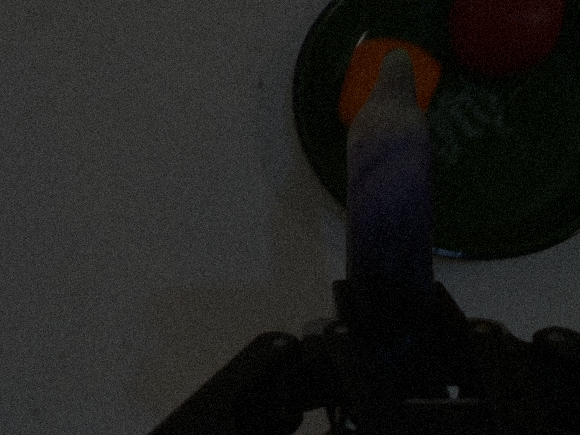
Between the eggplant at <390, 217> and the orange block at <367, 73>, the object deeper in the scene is the orange block.
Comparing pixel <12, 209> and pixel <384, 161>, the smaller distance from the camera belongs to pixel <384, 161>.
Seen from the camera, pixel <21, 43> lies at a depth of 41.8 cm.
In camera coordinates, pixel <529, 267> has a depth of 36.0 cm.
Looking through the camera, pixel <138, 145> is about 39.2 cm away.
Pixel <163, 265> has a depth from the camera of 36.7 cm.
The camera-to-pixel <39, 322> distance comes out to 35.9 cm.
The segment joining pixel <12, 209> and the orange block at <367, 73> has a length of 25.6 cm.
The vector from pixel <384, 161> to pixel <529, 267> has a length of 24.9 cm.
